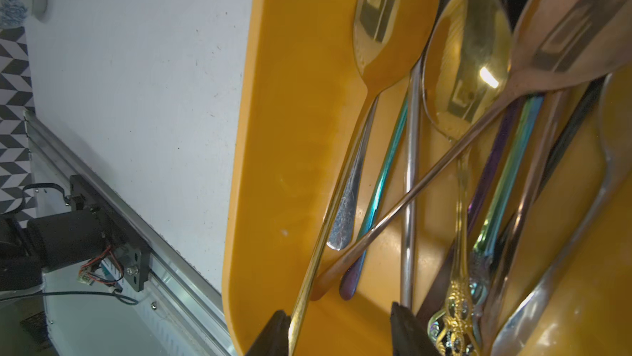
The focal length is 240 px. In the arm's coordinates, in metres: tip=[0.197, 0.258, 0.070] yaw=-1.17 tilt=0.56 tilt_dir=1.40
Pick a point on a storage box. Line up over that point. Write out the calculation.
Storage box: pixel (281, 142)
Going straight down, the gripper lands at: (374, 252)
Gap right in the image ≈ -0.039 m
Gap up in the image ≈ 0.062 m
Image right, in the arm's axes = (cos(yaw), sin(yaw)) = (cos(-1.17), sin(-1.17)) = (0.390, -0.921)
Image up, in the arm's axes = (-sin(yaw), cos(yaw)) = (0.921, 0.390)
Move = gap right * image right + gap up * image up = -0.039 * (0.390, -0.921) + 0.062 * (0.921, 0.390) = (0.042, 0.060) m
Goal = tip + move = (0.197, 0.258) + (0.042, 0.060) = (0.239, 0.318) m
Length of the move = sqrt(0.042^2 + 0.060^2) = 0.073 m
Already lined up (within 0.02 m)? 0.073 >= 0.02, so no
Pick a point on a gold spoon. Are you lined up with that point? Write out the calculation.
Gold spoon: pixel (388, 31)
Going straight down, the gripper lands at: (374, 252)
Gap right in the image ≈ 0.008 m
Gap up in the image ≈ 0.107 m
Image right, in the arm's axes = (cos(yaw), sin(yaw)) = (cos(-1.17), sin(-1.17)) = (0.390, -0.921)
Image up, in the arm's axes = (-sin(yaw), cos(yaw)) = (0.921, 0.390)
Move = gap right * image right + gap up * image up = 0.008 * (0.390, -0.921) + 0.107 * (0.921, 0.390) = (0.102, 0.034) m
Goal = tip + move = (0.197, 0.258) + (0.102, 0.034) = (0.299, 0.292) m
Length of the move = sqrt(0.102^2 + 0.034^2) = 0.108 m
Lined up (within 0.02 m)? 0.108 >= 0.02, so no
